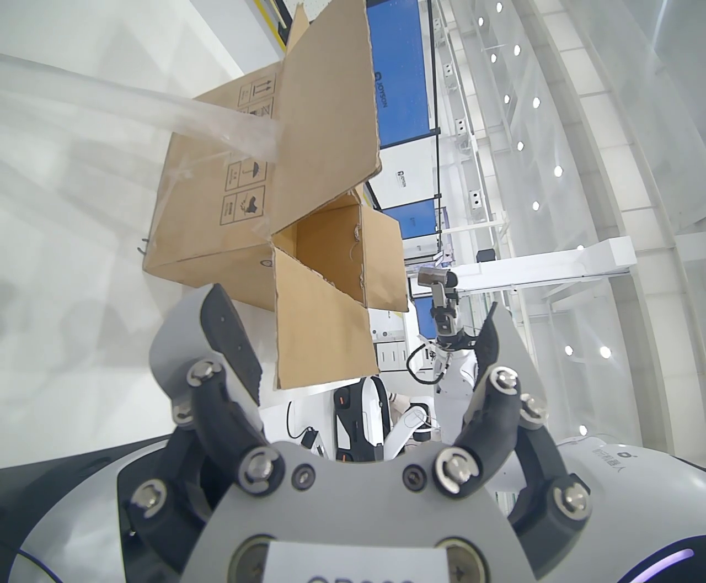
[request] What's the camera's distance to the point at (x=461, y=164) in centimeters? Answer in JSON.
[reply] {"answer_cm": 585.9}
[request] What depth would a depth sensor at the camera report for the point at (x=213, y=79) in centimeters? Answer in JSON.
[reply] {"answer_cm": 39.7}
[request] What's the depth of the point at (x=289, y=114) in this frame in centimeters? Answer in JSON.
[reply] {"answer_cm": 24.8}
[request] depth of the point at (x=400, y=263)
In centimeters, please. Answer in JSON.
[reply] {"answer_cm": 62.7}
